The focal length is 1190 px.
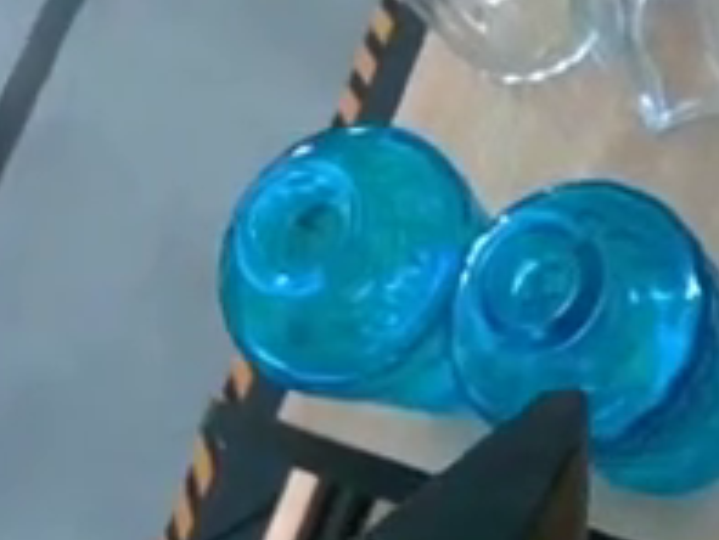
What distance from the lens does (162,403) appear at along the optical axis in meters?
1.665

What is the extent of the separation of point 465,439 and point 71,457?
145.3 cm

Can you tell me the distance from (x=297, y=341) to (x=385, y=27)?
1.441 metres

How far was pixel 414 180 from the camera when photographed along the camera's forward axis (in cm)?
29.5

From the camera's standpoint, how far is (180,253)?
5.687 feet

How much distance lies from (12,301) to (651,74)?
1616 millimetres

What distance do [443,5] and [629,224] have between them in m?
0.113

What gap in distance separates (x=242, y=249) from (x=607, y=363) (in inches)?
3.81

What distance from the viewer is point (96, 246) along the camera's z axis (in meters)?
1.812

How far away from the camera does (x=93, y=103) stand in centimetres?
191.3

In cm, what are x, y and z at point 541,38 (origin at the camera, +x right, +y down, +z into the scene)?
(5.5, -7.0, 35.3)

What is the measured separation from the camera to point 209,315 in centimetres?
167.6

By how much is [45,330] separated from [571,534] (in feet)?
5.806

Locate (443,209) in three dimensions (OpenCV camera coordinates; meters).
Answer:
(0.021, -0.015, 0.294)

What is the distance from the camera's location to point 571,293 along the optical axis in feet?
0.794

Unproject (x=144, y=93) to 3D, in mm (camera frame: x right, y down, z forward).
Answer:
(-304, -264, 1867)

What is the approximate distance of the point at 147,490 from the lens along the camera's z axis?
163.1 cm

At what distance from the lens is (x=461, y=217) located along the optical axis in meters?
0.297
